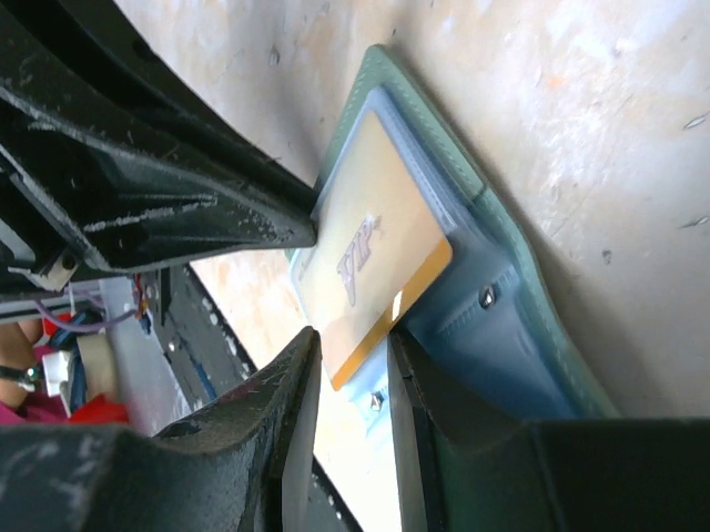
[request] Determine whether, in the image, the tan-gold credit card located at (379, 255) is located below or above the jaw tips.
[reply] The tan-gold credit card located at (379, 255) appears above the jaw tips in the image.
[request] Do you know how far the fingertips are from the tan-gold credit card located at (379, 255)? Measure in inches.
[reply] I estimate 1.1 inches.
